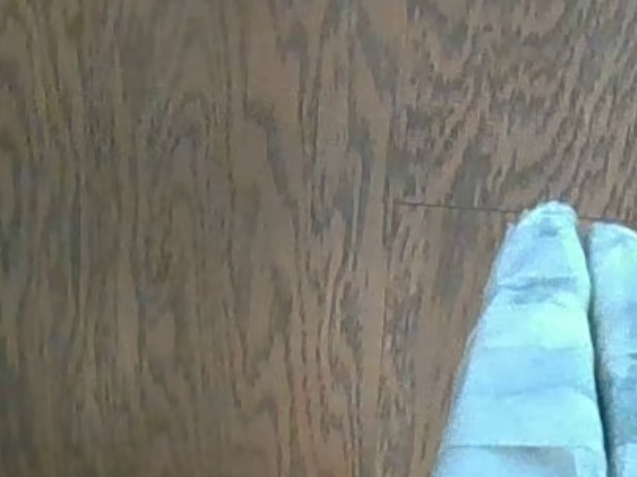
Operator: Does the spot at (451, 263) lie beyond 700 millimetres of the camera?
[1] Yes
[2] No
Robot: [2] No
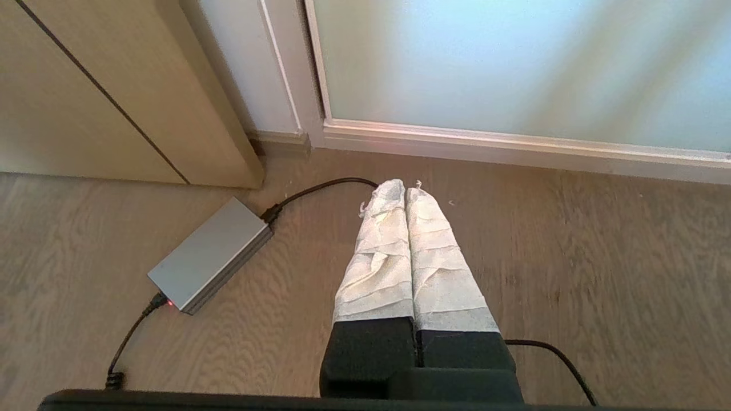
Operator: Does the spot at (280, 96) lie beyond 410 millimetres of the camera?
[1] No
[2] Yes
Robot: [2] Yes
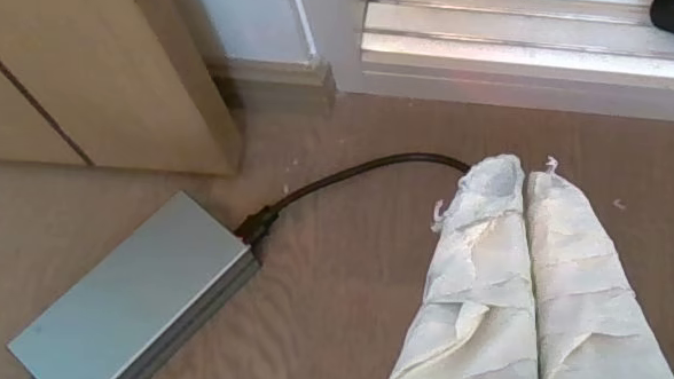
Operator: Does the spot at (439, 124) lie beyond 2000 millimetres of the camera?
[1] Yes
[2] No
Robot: [2] No
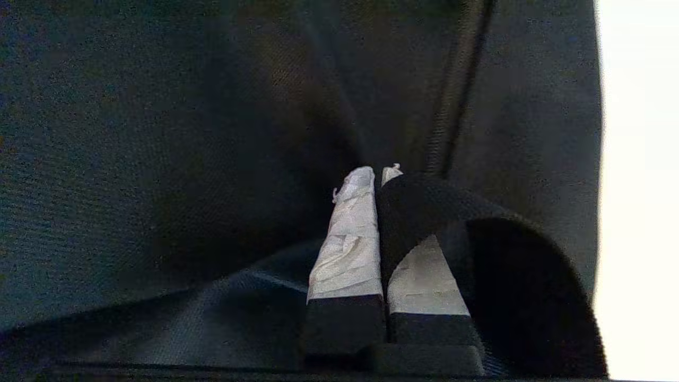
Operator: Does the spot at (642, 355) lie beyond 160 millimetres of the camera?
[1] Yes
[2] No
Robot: [1] Yes
